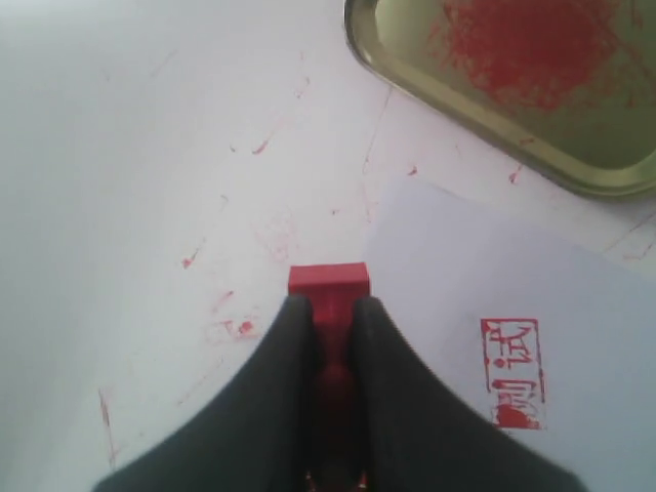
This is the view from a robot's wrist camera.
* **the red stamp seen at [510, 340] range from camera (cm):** 18.4
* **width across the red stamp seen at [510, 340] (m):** 0.019
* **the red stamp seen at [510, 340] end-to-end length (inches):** 1.5
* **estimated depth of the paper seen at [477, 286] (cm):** 18.9
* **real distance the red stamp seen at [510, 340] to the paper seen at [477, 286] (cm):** 2.2
